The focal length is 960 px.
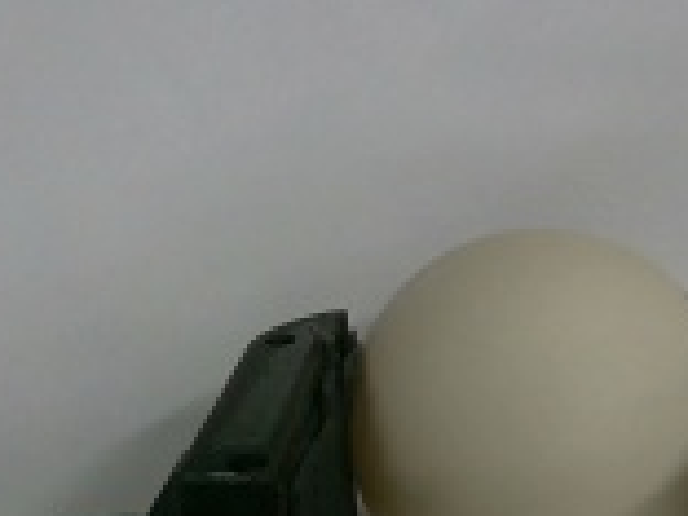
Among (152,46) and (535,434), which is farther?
(152,46)

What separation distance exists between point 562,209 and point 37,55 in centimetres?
8.4

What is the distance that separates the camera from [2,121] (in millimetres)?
149

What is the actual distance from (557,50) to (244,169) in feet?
0.179

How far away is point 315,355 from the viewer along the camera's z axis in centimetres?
8.6

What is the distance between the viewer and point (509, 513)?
0.231 ft

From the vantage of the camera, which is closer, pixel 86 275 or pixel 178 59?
pixel 86 275

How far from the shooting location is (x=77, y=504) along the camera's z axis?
11.6 centimetres

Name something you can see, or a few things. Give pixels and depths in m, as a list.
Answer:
- cream-white ball (544,425): 0.070 m

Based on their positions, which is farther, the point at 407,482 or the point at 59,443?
the point at 59,443

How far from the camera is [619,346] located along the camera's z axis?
2.85 inches

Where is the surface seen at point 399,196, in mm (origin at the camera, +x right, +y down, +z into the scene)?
(8, -9, 140)

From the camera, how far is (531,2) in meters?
0.162

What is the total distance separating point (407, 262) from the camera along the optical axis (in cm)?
13.4

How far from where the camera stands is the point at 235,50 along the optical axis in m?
0.156

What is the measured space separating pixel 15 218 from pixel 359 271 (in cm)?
4.9

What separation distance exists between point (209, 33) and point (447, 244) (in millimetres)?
54

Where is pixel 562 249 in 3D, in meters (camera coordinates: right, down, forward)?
(0.019, -0.001, 0.080)
